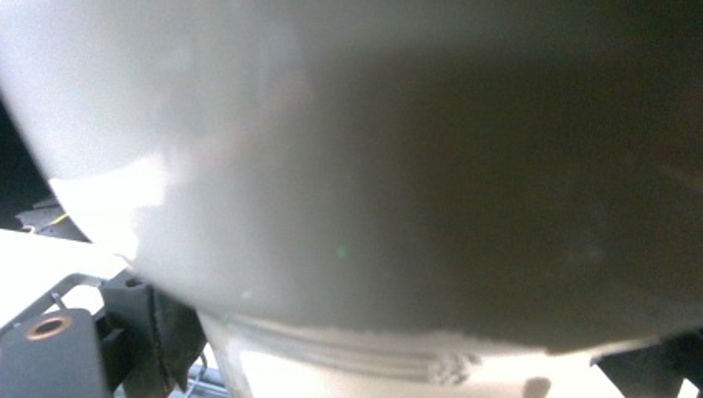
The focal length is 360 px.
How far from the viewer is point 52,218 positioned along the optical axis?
135.0 cm

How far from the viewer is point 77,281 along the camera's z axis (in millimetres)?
203

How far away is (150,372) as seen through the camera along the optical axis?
71 mm

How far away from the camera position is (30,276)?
35.0 centimetres

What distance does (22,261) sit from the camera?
1.208 ft

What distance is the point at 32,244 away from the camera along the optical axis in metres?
0.390

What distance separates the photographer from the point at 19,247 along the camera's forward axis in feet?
1.262

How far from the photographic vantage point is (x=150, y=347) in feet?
0.229
